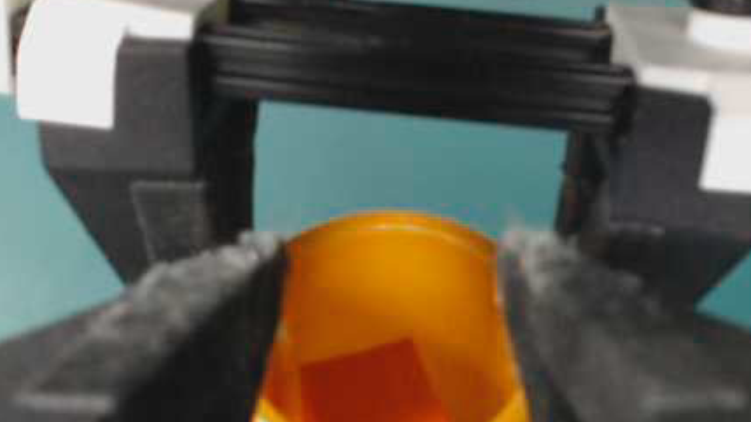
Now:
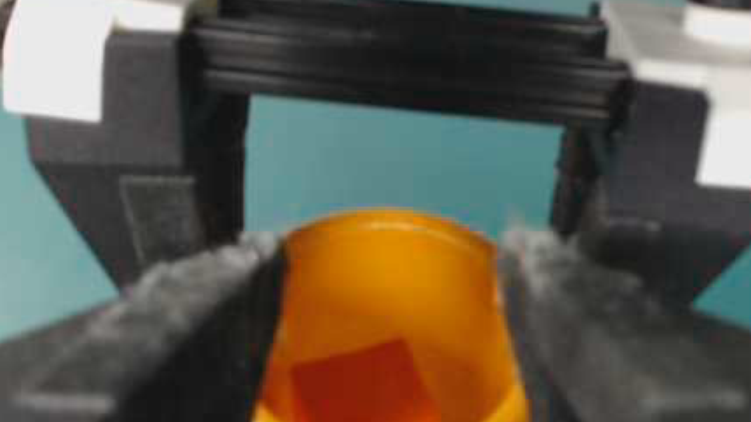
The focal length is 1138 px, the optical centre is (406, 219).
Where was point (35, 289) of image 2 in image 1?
[45, 291]
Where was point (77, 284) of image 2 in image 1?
[86, 286]
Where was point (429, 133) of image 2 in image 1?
[434, 138]
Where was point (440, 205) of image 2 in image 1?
[444, 209]
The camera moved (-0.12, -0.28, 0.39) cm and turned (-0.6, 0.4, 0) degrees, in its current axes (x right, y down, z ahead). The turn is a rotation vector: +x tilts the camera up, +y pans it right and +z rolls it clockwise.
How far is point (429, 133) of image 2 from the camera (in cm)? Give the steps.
Same point in image 1: (434, 138)
Lens distortion: small
With the camera's turn undone = (434, 138) rotated by (0.6, -0.4, 0) degrees = (426, 126)
Parallax in y = 126 - 133 = -7 px, too small to triangulate
Depth ~ 39.4 cm
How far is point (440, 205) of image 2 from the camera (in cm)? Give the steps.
Same point in image 1: (444, 209)
Lens distortion: small
With the camera's turn undone = (444, 209) rotated by (0.6, -0.4, 0) degrees = (436, 197)
Parallax in y = 197 - 205 = -8 px, too small to triangulate
Depth ~ 38.0 cm
